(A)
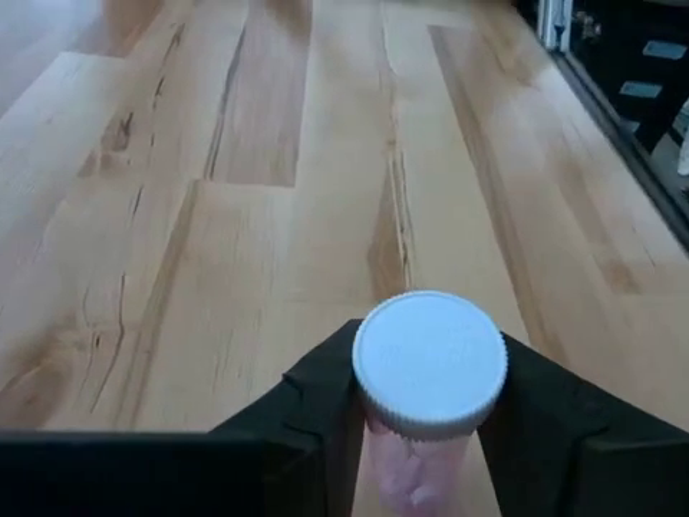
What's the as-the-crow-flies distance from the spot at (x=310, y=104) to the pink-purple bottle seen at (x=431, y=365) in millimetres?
212
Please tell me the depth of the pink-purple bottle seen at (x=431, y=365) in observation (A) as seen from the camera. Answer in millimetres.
77
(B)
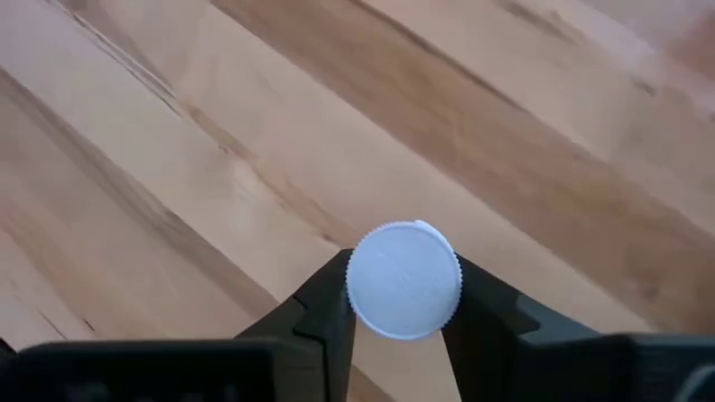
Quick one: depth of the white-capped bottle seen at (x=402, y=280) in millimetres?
80
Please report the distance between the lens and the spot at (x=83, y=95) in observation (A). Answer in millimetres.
242
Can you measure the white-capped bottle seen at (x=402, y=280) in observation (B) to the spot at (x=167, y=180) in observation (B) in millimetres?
136
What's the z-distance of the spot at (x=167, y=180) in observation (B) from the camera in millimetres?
167
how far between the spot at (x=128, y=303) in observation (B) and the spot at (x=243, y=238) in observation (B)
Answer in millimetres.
61
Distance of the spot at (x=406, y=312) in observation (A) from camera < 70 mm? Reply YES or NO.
NO
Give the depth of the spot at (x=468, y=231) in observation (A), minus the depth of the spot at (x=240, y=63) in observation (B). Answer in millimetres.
32
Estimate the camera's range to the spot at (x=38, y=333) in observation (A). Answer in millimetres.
150
